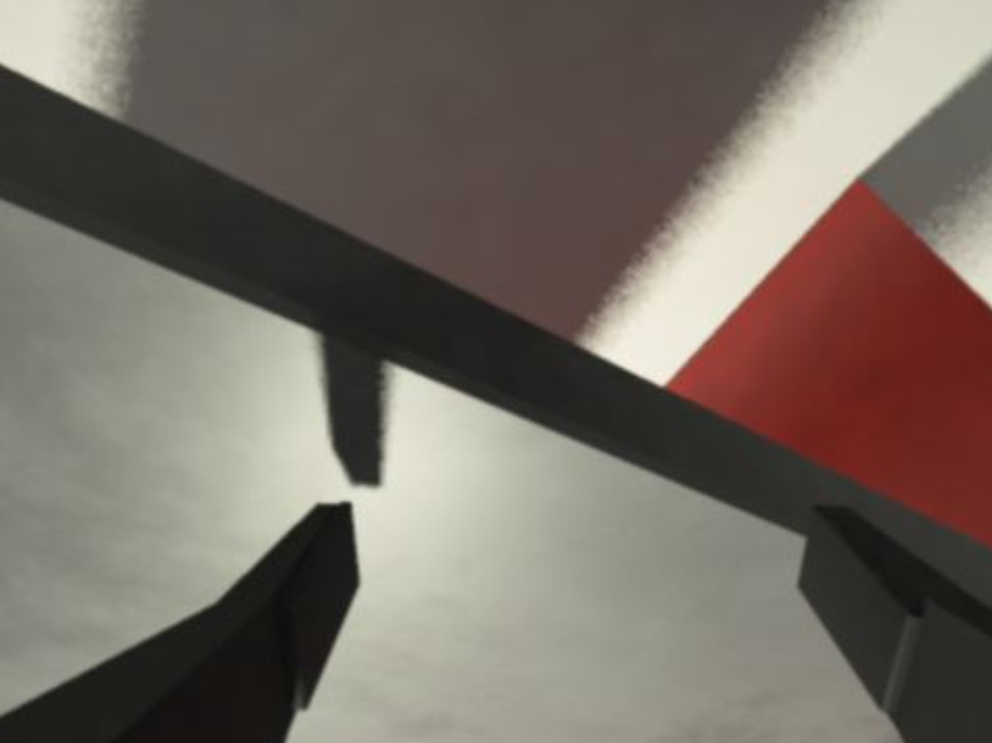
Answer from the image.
Operator: lateral/vertical alignment correction for the point at column 558, row 478
Robot: 0.4 centimetres left, 0.9 centimetres up.
Operator: Which side of the fingers is the point at column 514, row 322 on, and how far over?
Robot: 1.2 centimetres left.
Operator: Looking at the image, how far left or right of the fingertips is the point at column 612, row 708?
Robot: 1.5 centimetres right.
Operator: up or down in the cam view to aim at the point at column 514, row 322
Robot: Up.
Operator: How far must I push the gripper forward so the fingertips line up with the point at column 558, row 478?
Robot: Roughly 0.8 centimetres.
